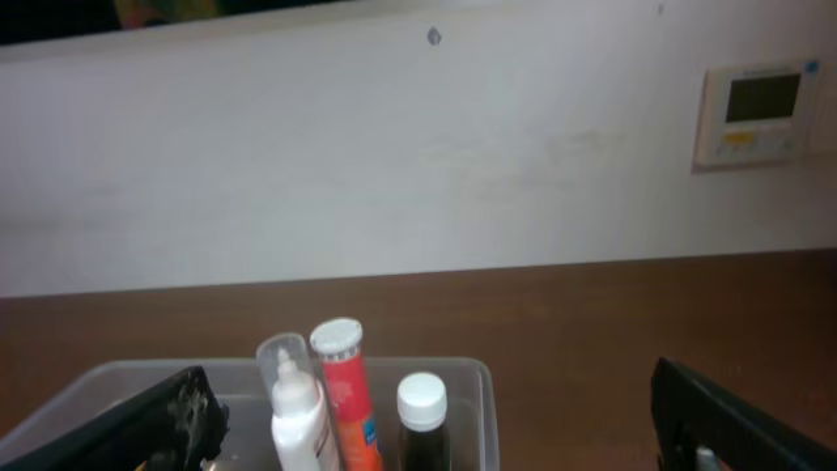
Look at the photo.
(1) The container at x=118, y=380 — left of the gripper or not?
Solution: Yes
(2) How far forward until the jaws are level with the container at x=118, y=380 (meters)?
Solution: 0.187 meters
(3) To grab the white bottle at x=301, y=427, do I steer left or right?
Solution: Left
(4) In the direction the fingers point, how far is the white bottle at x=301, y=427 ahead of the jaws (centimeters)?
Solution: 11.3 centimeters
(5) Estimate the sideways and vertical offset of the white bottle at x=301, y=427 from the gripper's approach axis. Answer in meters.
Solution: Left 0.070 meters, down 0.143 meters
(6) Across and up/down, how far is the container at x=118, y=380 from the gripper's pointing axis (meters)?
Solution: Left 0.241 meters, down 0.178 meters
